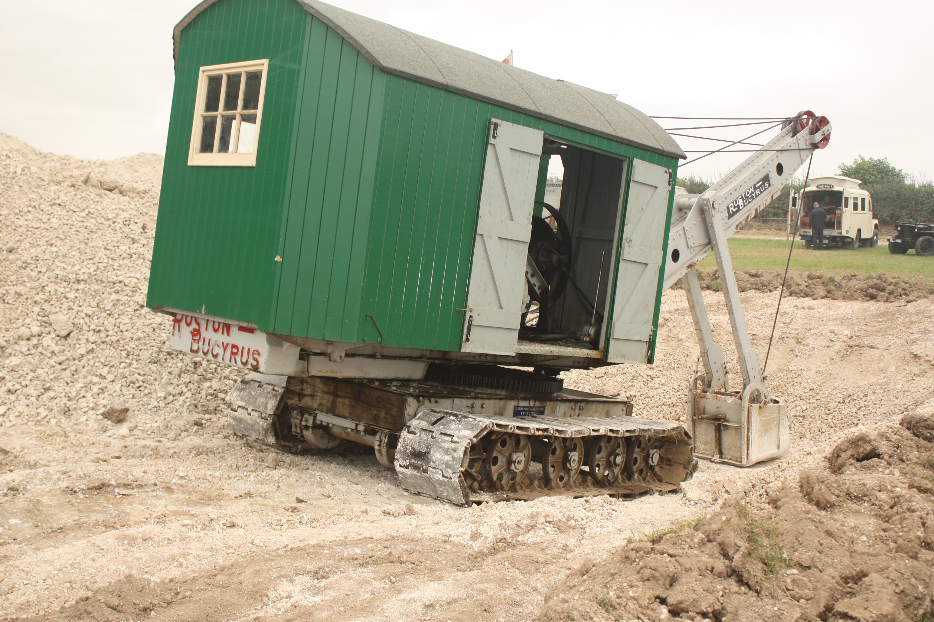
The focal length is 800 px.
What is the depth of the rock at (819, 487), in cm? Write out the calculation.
Edge pixels: (807, 469), (826, 509)
Actual span ≈ 28.3 cm
Span in the image = sqrt((826 - 807)^2 + (509 - 469)^2) = 44 px
Depth = focal length * actual span / span in the image = 800 * 28.3 / 44 = 514.5 cm
